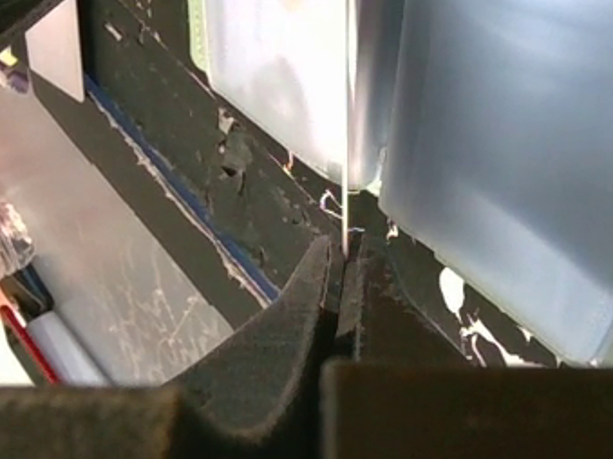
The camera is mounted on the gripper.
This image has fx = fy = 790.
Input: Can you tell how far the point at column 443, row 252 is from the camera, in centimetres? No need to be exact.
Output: The depth is 18 centimetres.
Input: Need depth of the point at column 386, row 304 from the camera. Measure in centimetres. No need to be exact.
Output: 10 centimetres from the camera.
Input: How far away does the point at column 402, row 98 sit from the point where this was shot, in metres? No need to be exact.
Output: Somewhere near 0.17 metres.
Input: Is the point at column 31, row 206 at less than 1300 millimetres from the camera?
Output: yes
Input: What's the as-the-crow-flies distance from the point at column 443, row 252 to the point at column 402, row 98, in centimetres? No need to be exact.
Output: Looks like 4 centimetres.
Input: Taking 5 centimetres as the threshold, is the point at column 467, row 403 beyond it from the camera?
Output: no
